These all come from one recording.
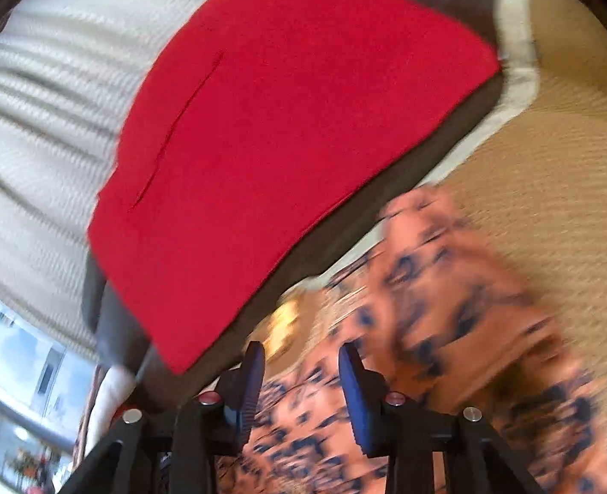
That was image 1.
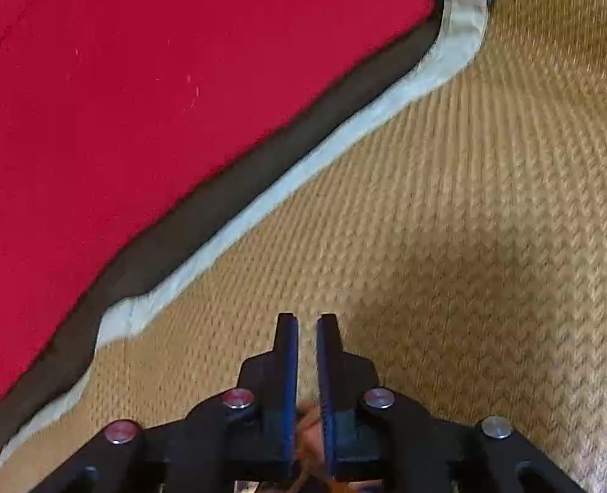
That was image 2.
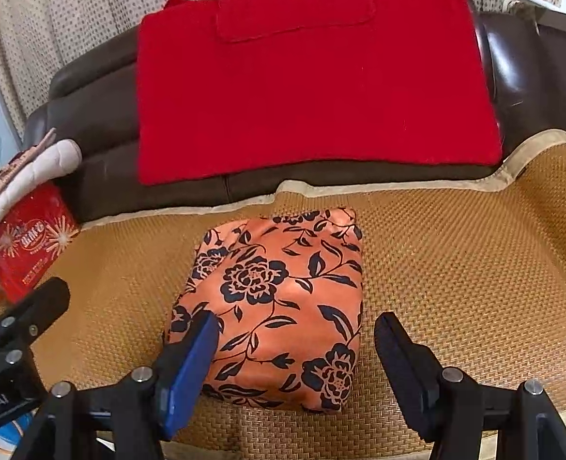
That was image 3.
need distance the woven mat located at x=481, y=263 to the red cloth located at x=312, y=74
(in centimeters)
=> 52.5 cm
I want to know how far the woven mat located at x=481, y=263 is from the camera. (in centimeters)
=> 40.4 cm
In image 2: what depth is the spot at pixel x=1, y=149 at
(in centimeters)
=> 35.4 cm
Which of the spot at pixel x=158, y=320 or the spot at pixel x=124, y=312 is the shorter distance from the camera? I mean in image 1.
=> The spot at pixel x=158, y=320
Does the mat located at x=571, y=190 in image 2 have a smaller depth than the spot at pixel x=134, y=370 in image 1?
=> Yep
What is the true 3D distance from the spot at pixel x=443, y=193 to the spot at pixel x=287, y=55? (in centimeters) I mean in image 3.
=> 47.2 cm
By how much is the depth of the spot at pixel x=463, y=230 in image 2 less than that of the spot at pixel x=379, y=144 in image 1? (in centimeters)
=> 5.6 cm
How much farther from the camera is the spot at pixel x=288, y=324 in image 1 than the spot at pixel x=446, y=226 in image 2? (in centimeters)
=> 7.5 cm
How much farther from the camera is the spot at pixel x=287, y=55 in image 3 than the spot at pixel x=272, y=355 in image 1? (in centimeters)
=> 29.2 cm
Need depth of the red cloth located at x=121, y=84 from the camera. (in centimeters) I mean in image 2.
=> 33.8 cm
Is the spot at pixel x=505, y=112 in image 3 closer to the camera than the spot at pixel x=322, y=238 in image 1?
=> Nope
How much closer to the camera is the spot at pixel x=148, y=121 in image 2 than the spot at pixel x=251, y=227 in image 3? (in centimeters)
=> 6.0 cm
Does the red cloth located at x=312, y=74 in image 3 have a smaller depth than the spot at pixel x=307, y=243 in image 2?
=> Nope
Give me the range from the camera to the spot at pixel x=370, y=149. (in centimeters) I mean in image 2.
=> 32.7 cm
